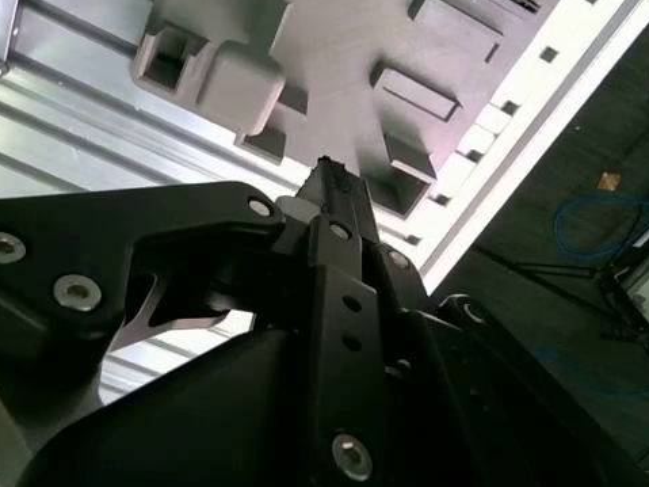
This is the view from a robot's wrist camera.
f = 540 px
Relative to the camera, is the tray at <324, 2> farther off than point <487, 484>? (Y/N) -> Y
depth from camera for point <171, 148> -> approx. 37.5 centimeters
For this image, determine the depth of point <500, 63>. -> approx. 33.8 centimeters
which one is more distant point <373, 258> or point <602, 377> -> point <602, 377>
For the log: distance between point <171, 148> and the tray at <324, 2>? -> approx. 14.6 centimeters
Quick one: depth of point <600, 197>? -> approx. 132.9 centimeters
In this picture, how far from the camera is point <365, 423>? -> approx. 7.3 centimeters
